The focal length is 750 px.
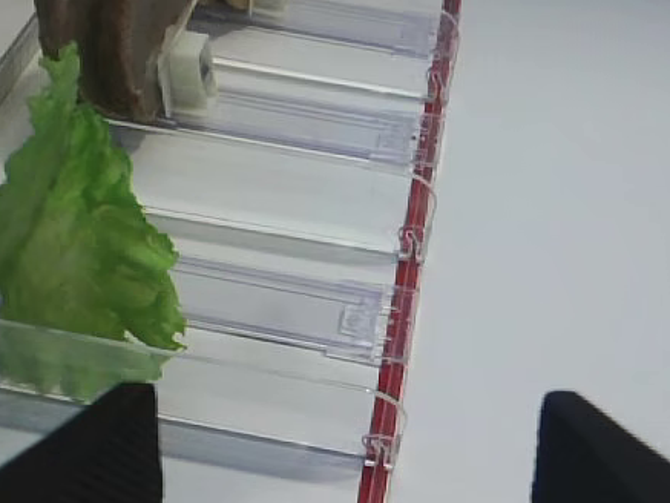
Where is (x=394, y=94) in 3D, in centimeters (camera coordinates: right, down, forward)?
(3.5, -9.1, 43.5)

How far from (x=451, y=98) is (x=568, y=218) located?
104mm

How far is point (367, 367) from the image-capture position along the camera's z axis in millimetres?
324

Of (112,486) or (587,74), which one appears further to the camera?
(587,74)

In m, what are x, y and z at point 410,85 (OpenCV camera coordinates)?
(0.044, -0.098, 0.442)

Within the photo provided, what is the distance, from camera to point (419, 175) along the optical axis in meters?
0.39

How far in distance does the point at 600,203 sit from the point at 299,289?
16.6cm

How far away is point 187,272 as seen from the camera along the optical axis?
35.3cm

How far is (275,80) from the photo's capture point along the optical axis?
0.44 metres

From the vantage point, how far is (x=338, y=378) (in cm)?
32.2

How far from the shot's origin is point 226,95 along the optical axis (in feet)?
1.42

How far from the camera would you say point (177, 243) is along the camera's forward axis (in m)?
0.36

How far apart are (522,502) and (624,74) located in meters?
0.29

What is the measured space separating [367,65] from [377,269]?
0.15 metres

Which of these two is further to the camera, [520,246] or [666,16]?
[666,16]

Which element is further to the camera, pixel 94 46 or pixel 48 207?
pixel 94 46

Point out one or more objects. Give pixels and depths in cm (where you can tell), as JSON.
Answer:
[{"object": "clear divided holder", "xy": [325, 312]}, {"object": "worktop", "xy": [632, 235], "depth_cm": 37.6}]

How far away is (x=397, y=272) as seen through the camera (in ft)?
1.16
